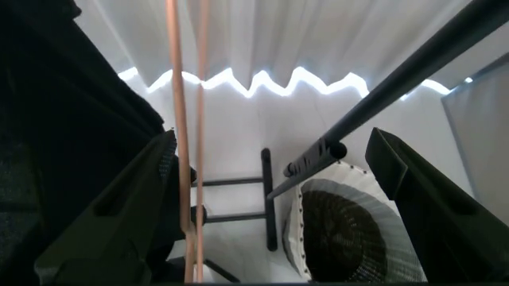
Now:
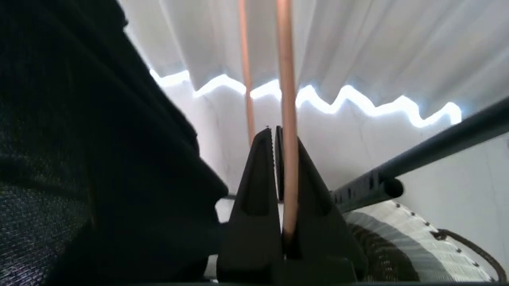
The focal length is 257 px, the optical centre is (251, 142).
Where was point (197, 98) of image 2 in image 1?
[152, 92]
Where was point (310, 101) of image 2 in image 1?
[266, 85]
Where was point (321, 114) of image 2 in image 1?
[277, 97]
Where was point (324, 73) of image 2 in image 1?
[274, 57]
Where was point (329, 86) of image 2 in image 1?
[281, 70]
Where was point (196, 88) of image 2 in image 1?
[148, 84]
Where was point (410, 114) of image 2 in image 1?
[359, 88]
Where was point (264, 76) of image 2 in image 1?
[217, 66]
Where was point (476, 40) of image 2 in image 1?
[405, 16]
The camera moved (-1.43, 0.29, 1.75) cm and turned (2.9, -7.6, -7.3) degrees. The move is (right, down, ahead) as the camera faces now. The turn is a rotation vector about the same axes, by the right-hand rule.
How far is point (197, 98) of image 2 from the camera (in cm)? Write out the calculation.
In image 1: (152, 92)
Lens distortion: small
Corrected for the turn = (152, 92) rotated by (-2.9, 7.6, 7.3) degrees = (196, 98)
Shift in x = 196 − 197 = -1 px, too small to triangulate
Estimated depth ≈ 113.7 cm
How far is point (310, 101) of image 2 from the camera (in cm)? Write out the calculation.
In image 1: (266, 85)
Lens distortion: small
Corrected for the turn = (266, 85) rotated by (-2.9, 7.6, 7.3) degrees = (307, 102)
Shift in x = 307 − 310 = -3 px, too small to triangulate
Estimated depth ≈ 113.0 cm
